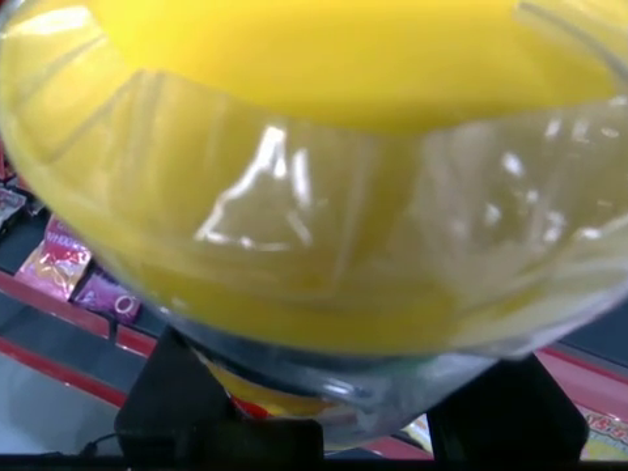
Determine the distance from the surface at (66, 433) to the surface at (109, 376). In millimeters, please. 168 mm
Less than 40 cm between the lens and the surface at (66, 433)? No
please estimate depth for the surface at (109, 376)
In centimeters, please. 103.3 cm
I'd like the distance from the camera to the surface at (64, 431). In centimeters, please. 101.6 cm
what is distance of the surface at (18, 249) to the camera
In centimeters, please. 76.9 cm
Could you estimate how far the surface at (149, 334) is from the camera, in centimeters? 70.2 cm
